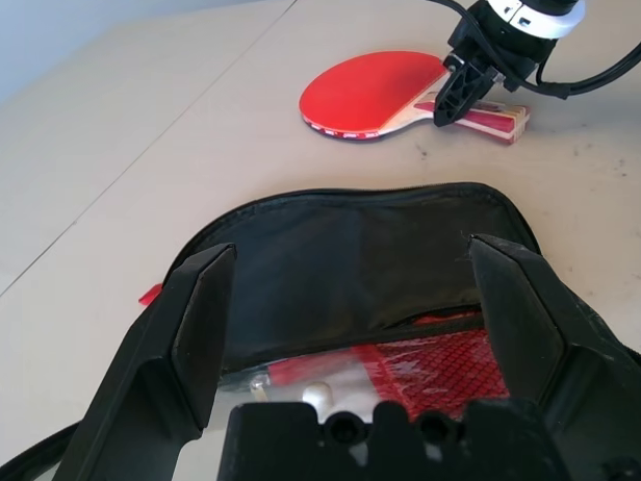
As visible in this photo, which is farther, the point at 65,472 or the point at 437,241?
the point at 437,241

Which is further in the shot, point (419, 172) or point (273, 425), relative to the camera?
point (419, 172)

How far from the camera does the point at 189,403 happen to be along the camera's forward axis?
8.5 centimetres

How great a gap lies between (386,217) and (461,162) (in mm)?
88

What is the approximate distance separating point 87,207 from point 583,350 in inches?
18.28

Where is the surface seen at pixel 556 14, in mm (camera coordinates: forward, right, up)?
(266, 154, 148)

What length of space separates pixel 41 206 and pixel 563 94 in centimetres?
52.4

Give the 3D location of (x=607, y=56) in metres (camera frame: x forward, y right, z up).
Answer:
(0.385, 0.271, 0.174)

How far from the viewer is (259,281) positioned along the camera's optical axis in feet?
0.98

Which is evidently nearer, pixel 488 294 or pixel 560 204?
pixel 488 294

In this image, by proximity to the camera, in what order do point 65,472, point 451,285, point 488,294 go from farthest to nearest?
point 451,285
point 488,294
point 65,472

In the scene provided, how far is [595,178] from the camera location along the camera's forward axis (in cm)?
29.0

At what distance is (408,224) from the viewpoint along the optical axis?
0.29m

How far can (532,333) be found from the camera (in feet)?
0.27

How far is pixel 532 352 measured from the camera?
83mm

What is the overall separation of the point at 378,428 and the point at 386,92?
0.41m

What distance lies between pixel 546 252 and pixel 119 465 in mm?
264

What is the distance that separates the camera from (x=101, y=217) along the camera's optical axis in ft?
1.35

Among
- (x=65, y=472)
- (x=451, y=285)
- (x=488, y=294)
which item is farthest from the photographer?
(x=451, y=285)

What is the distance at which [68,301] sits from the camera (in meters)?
0.34

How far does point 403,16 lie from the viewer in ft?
1.85

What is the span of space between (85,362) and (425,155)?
31.0 cm

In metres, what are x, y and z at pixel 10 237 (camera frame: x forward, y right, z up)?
(0.428, -0.323, 0.003)
